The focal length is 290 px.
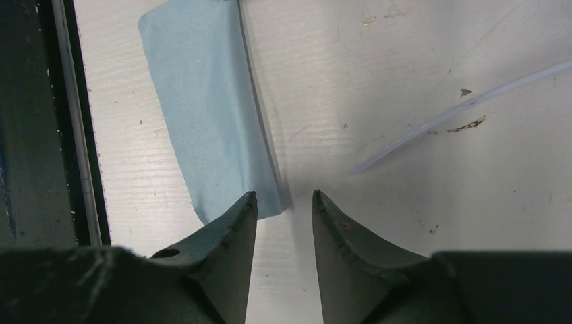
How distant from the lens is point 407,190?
15.3 centimetres

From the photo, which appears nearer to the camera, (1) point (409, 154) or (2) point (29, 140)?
(1) point (409, 154)

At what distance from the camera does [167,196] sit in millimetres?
192

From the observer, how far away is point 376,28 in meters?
0.148

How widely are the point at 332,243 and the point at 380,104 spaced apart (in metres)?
0.092

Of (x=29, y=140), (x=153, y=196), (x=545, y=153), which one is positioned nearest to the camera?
(x=545, y=153)

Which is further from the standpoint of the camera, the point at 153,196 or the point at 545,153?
the point at 153,196

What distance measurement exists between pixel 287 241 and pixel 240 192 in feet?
0.135

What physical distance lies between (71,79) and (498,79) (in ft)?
0.879

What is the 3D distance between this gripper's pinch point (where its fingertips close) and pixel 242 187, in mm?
37

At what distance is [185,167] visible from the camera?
0.609 ft

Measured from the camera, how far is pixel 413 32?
14.4 cm

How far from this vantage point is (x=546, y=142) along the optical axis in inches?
5.31

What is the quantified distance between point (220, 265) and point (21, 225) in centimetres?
26.1

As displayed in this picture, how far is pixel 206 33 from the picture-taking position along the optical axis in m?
0.172

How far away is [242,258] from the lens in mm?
102

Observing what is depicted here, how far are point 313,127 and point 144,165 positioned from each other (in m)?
0.117

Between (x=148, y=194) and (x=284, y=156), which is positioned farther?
(x=148, y=194)

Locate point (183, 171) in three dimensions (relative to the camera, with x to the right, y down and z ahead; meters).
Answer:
(-0.066, 0.004, 0.186)

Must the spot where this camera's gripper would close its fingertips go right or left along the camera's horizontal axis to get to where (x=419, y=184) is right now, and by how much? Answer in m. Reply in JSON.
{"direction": "right", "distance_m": 0.071}

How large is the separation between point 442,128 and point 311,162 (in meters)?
0.069

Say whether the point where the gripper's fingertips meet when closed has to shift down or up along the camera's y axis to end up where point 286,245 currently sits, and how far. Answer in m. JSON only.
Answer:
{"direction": "down", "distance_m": 0.030}

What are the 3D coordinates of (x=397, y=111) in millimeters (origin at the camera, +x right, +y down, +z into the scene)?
(57, -28, 150)

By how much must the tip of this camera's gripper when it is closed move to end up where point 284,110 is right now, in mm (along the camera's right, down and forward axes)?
(0, -49, 16)

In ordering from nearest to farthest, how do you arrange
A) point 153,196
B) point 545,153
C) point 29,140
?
point 545,153 → point 153,196 → point 29,140

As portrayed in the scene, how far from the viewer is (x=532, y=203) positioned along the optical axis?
5.47 inches

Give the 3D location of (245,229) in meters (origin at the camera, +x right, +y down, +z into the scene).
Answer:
(-0.015, 0.024, 0.109)
